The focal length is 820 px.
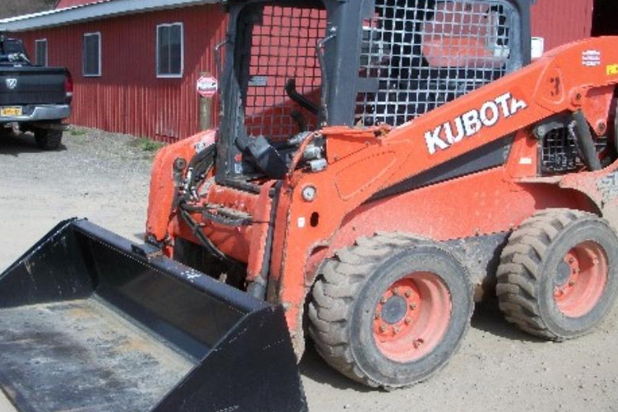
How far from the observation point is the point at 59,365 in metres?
4.46

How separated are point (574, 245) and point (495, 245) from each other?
49 centimetres

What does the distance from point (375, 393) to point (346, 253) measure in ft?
2.63

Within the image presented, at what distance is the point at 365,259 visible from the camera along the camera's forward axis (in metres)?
4.28

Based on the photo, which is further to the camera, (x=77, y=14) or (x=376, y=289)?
(x=77, y=14)

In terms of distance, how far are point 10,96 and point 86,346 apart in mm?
10047

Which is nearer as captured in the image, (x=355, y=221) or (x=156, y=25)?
(x=355, y=221)

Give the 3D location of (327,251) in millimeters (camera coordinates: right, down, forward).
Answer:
(97, 244, 4441)

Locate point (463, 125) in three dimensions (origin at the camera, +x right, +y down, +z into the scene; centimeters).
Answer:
(88, -46, 474)

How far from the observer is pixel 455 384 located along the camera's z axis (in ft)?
15.4

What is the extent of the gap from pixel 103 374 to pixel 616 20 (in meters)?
18.4

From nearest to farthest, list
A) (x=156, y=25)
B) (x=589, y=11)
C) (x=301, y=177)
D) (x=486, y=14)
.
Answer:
1. (x=301, y=177)
2. (x=486, y=14)
3. (x=589, y=11)
4. (x=156, y=25)

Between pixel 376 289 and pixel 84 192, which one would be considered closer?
pixel 376 289

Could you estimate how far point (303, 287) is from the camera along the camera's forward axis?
14.0 feet

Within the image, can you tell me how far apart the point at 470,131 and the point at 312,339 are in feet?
4.97

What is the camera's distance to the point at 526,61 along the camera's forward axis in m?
5.29

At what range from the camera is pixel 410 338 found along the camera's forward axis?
4.65 metres

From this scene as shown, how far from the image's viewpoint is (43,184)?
1139 cm

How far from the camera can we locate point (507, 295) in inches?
205

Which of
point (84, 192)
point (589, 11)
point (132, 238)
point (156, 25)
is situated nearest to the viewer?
point (132, 238)

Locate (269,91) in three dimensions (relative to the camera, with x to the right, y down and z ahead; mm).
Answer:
(-263, -759, 5469)

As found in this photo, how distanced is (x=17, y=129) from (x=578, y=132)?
14.9 m

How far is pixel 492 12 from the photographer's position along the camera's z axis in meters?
5.16
